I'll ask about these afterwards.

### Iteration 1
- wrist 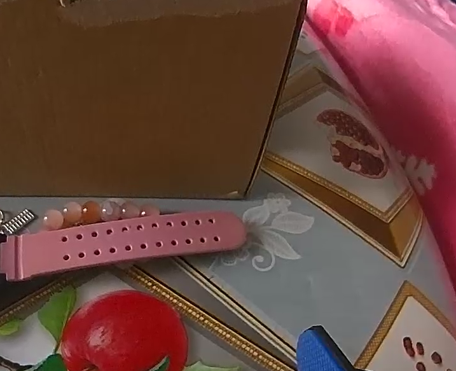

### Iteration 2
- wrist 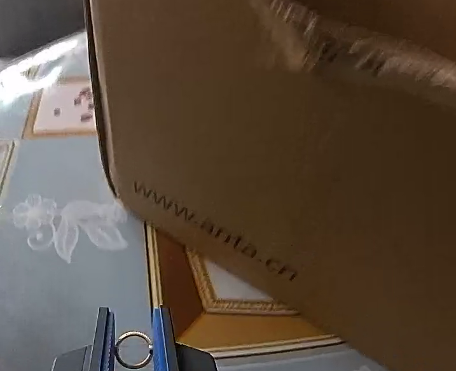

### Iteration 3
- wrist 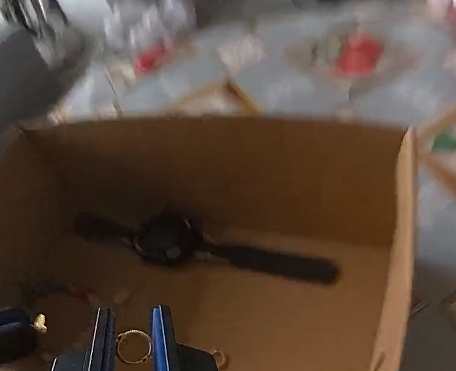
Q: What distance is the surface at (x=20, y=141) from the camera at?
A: The depth is 29.6 cm.
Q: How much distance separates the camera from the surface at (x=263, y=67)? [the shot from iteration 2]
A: Close to 9.4 cm.
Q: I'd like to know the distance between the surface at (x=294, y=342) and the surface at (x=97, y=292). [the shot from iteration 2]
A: Around 8.2 cm, point to point.
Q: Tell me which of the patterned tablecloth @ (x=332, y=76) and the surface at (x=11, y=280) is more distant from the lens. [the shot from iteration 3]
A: Looks like the patterned tablecloth @ (x=332, y=76).
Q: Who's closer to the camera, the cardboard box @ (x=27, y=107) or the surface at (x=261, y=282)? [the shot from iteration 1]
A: It looks like the cardboard box @ (x=27, y=107) is nearer.
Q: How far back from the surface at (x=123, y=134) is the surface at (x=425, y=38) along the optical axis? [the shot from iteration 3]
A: The surface at (x=425, y=38) is 15.8 cm farther back.
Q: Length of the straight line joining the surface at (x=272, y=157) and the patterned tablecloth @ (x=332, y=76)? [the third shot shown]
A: Estimated: 22.8 cm.
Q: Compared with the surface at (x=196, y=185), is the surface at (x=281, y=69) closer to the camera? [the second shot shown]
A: Yes.
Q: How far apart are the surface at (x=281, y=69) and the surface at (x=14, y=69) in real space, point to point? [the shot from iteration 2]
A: It's about 26.8 cm.
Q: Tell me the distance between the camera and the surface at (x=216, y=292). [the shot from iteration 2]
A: Close to 15.6 cm.
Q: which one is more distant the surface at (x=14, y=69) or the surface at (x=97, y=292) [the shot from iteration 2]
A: Farther: the surface at (x=14, y=69)
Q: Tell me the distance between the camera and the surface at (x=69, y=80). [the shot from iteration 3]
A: Close to 167.8 cm.
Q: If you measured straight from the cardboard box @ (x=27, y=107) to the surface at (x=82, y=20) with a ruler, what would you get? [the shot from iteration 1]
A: It comes to 4.4 cm.
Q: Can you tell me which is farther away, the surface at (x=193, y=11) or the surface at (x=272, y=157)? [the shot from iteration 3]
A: I think the surface at (x=193, y=11).
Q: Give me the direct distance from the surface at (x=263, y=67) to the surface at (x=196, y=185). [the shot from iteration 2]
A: Just about 5.7 cm.
